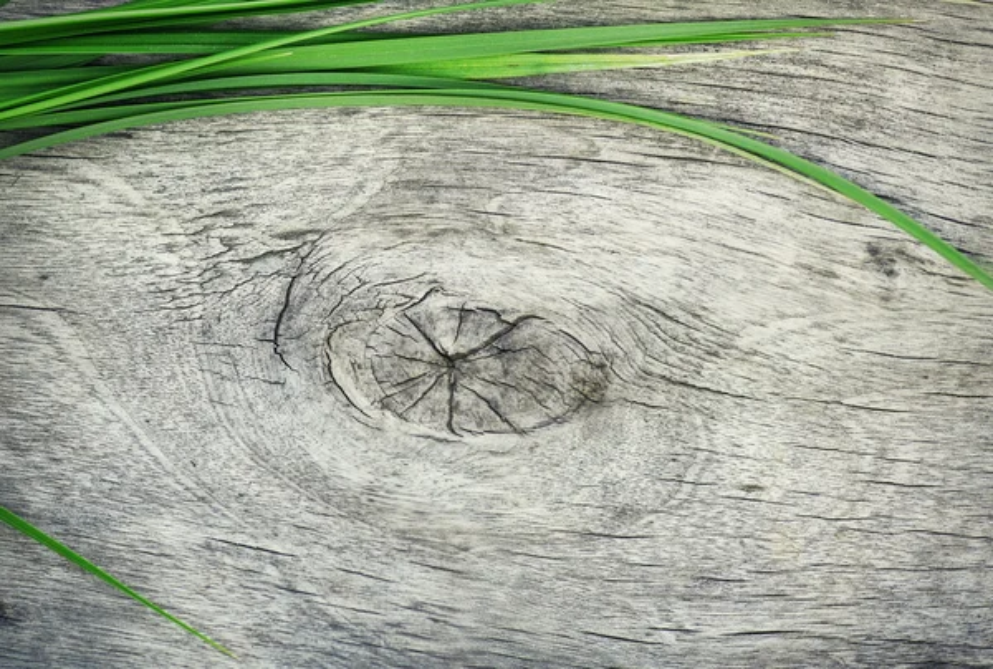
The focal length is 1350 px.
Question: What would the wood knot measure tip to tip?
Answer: roughly 6.5 cm

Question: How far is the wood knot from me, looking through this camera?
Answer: roughly 31.6 cm

